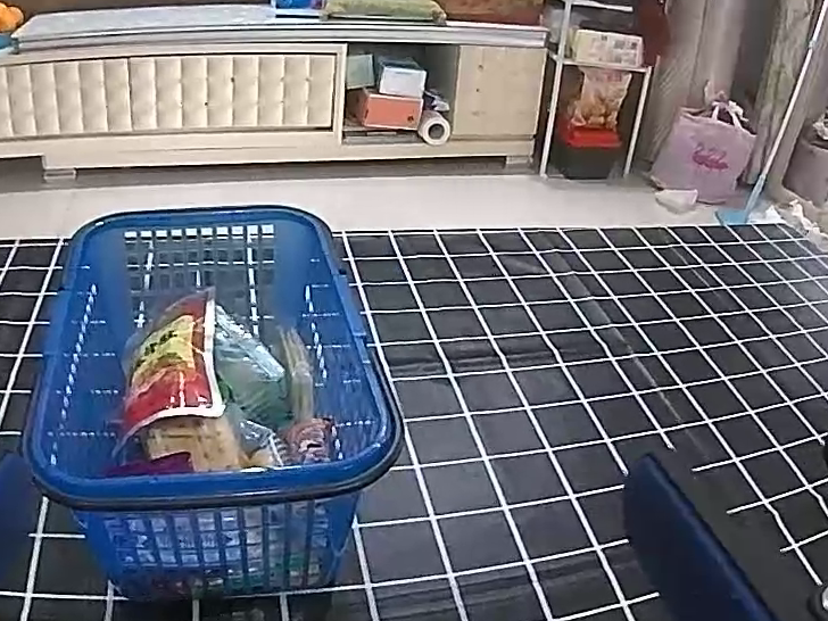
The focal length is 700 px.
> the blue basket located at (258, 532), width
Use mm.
180
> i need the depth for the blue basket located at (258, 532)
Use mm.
319
